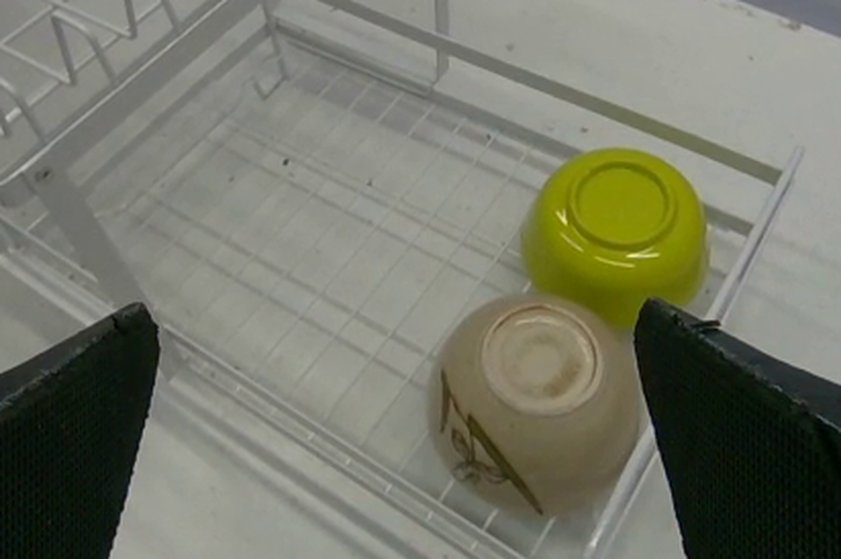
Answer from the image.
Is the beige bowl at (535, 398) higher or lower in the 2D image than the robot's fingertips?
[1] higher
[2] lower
2
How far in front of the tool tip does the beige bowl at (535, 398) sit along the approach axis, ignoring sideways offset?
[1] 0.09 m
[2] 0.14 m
1
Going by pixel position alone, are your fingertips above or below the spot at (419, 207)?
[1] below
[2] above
1
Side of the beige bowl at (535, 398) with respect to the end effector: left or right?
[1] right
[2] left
1
